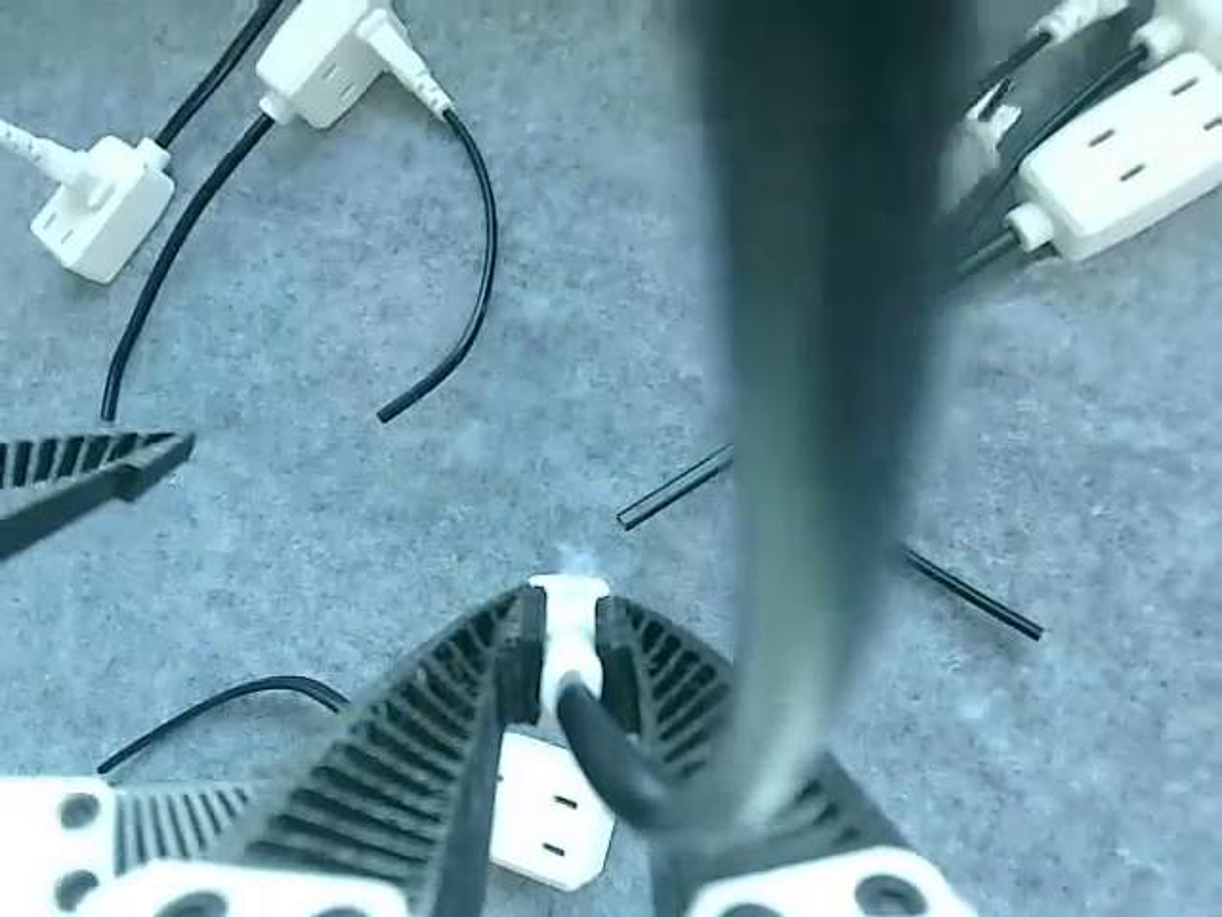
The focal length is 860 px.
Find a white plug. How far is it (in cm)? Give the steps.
Location: (1138, 157)
Opposite edges: (1091, 110), (1157, 220)
Apparent span = √((1157 - 1091)² + (220 - 110)²) = 128 px
Real span ≈ 3.2 cm
Distance from the camera = focal length × real span / apparent span = 860 × 3.2 / 128 = 21.5 cm
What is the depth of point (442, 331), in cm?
28.8
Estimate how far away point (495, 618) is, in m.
0.123
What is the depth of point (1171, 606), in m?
0.204
